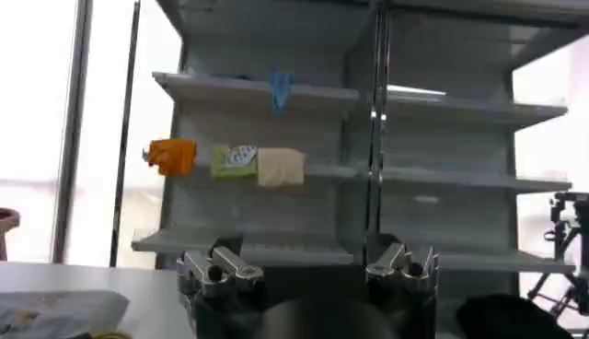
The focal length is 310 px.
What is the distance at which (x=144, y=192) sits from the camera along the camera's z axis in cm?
179.5

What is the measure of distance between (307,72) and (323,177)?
0.71m

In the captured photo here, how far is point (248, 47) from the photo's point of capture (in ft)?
5.51

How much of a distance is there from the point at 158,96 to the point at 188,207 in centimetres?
72.5

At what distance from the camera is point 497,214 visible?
1675mm

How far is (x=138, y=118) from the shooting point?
5.929 feet

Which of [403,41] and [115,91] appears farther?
[115,91]

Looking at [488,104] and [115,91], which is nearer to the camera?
[488,104]

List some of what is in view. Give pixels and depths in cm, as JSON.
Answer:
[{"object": "shirt", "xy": [54, 309], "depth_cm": 46.5}]

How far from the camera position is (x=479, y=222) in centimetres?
167.0

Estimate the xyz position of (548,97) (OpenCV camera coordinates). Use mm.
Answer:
(1374, -427, 1652)

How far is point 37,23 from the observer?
1.85 m

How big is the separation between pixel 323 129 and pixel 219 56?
69.7 centimetres

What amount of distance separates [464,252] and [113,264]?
1515 millimetres

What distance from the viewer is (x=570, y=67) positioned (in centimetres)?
163.6

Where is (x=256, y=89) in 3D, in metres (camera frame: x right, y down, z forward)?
(-0.179, -0.365, 1.302)

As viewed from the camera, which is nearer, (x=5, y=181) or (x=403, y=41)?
(x=403, y=41)

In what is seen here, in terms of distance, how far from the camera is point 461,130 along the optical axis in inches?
65.88
